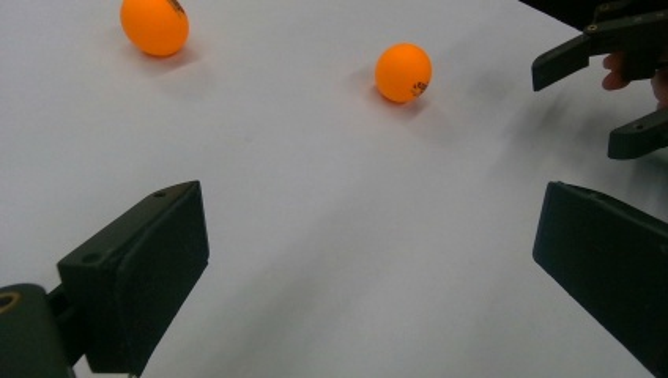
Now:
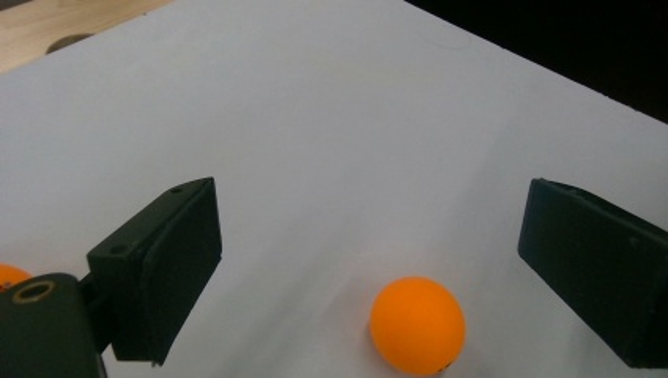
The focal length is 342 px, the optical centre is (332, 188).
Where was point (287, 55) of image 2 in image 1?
out of view
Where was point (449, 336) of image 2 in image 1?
[422, 64]
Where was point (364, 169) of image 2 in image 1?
[376, 25]
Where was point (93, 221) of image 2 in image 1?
[204, 16]
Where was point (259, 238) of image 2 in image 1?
[306, 41]
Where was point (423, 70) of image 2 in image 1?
out of view
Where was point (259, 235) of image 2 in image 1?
[306, 40]
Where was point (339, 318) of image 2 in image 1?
[355, 82]
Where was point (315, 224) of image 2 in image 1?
[343, 42]
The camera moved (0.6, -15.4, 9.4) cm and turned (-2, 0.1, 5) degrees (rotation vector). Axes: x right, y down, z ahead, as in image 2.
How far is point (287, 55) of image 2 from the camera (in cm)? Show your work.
Match in image 1: out of view, so can't triangulate
Estimated depth ≈ 26.9 cm
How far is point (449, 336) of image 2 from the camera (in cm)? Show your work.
Match in image 1: (422, 64)
Lens distortion: small
With the camera's turn undone = (422, 64) rotated by (2, -0.1, -5) degrees = (411, 43)
Shift in y = 43 − 336 = -293 px
Pixels from centre = 43 − 188 = -145 px
Depth = (focal length × move down − pixels from centre × move ahead) ÷ shift = (342 × (-15.4) − (-145) × 9.4) ÷ (-293) = (-5266.8 − (-1363)) ÷ (-293) = -3903.8 ÷ (-293) = 13.3 cm
